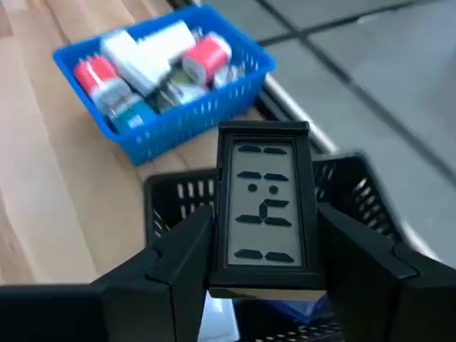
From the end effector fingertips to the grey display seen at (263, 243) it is 1.2 cm.
